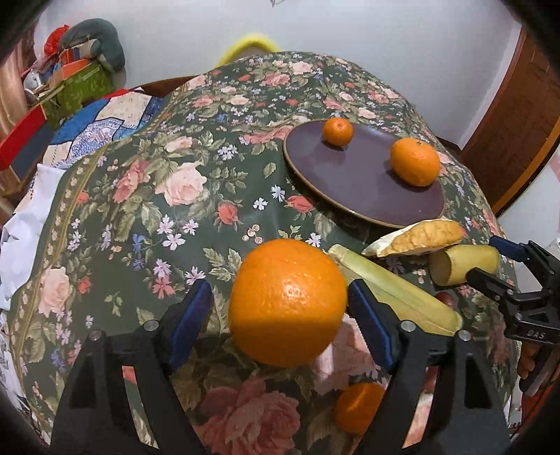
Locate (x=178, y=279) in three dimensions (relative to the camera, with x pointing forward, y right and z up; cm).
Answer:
(11.8, -6.2, -3.3)

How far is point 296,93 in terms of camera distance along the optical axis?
1.201ft

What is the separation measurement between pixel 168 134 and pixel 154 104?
605mm

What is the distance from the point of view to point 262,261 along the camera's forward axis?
3.51 inches

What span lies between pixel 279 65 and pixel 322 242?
0.466 metres

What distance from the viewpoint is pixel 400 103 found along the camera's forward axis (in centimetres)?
40.2

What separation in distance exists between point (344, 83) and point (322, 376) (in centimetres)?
54.2

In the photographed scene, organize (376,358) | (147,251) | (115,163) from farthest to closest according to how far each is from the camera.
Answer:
(115,163), (147,251), (376,358)

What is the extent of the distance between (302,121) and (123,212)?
0.244 metres

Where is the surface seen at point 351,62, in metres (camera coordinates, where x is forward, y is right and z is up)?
(0.493, 0.217, 0.498)

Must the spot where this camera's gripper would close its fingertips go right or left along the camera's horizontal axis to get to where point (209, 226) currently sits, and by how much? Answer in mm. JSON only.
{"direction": "left", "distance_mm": 51}

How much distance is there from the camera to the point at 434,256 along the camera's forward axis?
0.151 m

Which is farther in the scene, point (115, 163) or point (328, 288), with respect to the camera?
point (115, 163)

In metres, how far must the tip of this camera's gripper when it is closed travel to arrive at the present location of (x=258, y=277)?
0.049

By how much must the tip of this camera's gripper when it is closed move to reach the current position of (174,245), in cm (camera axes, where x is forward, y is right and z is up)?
(0.3, -7.2, 2.2)

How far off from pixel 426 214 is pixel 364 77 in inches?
19.29

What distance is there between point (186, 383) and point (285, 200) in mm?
148

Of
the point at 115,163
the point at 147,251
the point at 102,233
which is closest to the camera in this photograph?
the point at 147,251

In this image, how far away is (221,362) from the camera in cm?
9.6

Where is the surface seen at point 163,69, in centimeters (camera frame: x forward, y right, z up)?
(94.3, -74.5, 99.4)

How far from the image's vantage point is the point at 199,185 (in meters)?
0.166

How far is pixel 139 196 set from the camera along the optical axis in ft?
0.492

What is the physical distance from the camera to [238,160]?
0.196 m

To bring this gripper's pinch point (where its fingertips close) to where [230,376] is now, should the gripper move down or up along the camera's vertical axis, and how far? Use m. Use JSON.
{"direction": "down", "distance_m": 0.046}

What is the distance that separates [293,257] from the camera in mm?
89

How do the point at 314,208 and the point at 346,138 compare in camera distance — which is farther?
the point at 346,138

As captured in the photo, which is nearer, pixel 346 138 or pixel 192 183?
pixel 192 183
